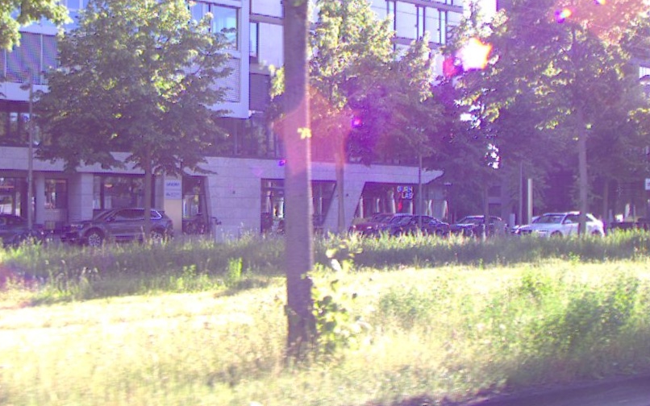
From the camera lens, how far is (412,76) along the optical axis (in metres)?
34.7

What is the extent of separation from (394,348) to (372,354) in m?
0.19

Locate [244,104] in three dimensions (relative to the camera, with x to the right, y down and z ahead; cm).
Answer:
(-477, -559, 4657)

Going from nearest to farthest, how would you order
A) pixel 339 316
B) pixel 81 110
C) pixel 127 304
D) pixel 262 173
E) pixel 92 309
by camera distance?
pixel 339 316, pixel 92 309, pixel 127 304, pixel 81 110, pixel 262 173

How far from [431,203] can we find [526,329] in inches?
2134

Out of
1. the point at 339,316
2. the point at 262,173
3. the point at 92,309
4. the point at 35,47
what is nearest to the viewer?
the point at 339,316

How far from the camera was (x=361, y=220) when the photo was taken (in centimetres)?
4595

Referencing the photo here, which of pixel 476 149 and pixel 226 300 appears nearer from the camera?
pixel 226 300

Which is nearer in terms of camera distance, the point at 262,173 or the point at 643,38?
the point at 643,38

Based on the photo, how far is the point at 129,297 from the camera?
423 inches

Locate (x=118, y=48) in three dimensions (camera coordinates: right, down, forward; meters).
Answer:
(-7.22, -5.23, 27.10)

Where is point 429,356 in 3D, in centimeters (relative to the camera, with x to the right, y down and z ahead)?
(80, 117, 652)

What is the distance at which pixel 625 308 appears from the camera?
26.2ft

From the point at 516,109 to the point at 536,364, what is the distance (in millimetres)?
36957

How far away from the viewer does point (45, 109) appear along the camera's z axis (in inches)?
1133

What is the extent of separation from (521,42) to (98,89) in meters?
14.9

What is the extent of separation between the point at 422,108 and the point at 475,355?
29.2 metres

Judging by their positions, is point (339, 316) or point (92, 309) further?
point (92, 309)

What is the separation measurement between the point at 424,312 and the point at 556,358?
2.47 metres

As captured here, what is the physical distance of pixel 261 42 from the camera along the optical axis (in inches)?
1972

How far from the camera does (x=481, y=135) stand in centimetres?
4124

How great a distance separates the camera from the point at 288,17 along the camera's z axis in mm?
6361

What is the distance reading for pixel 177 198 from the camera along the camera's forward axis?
45446mm
